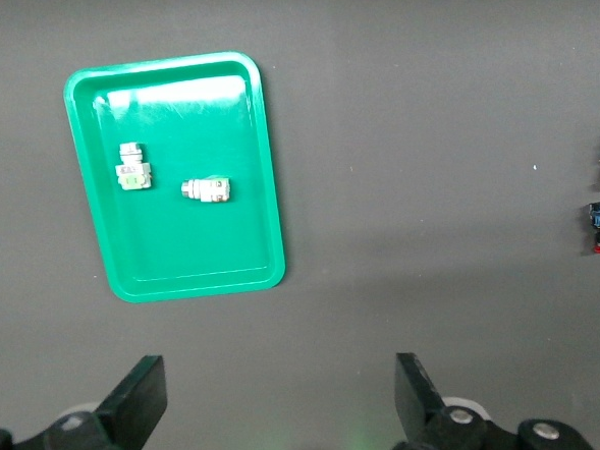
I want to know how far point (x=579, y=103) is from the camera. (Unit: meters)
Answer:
The depth is 0.547 meters.
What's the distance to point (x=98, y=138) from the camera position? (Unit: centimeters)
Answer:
Roughly 56.5 centimeters.
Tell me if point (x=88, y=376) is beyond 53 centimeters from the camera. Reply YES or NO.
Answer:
YES
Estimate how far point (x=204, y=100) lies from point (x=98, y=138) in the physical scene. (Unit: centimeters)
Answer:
It's about 16.2 centimeters.
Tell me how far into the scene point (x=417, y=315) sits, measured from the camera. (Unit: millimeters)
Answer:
Roughly 623 millimeters.
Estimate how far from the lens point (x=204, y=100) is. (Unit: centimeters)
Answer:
Point (x=204, y=100) sits about 55.6 centimeters away.
